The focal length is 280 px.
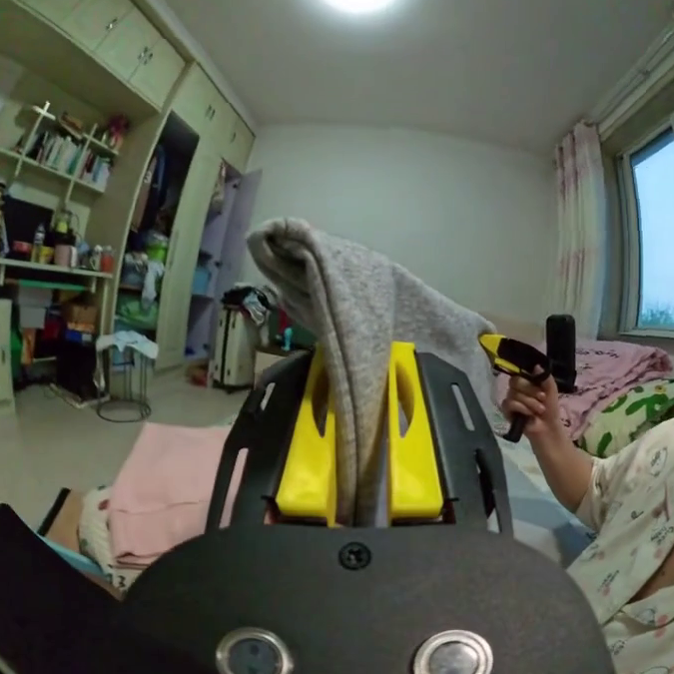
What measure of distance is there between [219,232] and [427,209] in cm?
278.2

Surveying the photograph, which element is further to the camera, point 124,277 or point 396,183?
point 396,183

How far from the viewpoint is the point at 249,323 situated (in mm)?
3131

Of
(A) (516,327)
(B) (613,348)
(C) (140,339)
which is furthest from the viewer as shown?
(A) (516,327)

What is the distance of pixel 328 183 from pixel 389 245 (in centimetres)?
121.1

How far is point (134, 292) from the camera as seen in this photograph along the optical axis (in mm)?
2454

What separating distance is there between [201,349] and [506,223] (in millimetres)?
4470

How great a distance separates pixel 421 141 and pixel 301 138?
170.9 centimetres

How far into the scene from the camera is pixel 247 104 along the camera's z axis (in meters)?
3.117

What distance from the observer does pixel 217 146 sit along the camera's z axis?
9.461 feet

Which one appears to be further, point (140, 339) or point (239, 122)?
point (239, 122)

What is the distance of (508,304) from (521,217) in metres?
1.166

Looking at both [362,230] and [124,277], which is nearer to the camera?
[124,277]

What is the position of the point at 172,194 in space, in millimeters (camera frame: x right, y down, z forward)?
(-1848, -1553, 2599)

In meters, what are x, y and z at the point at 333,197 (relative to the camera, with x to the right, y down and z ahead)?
(-0.079, -1.840, 3.463)

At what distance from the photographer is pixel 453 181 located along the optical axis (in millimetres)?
3102

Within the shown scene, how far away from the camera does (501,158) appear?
2.906m

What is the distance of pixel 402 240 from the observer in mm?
3316

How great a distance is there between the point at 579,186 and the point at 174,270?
4619 millimetres

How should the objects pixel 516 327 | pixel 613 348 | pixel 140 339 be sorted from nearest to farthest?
pixel 613 348, pixel 140 339, pixel 516 327

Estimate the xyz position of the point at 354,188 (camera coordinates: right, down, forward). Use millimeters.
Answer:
(206, -1948, 3394)

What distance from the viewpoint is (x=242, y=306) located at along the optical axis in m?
3.085

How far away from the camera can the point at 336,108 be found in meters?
3.097
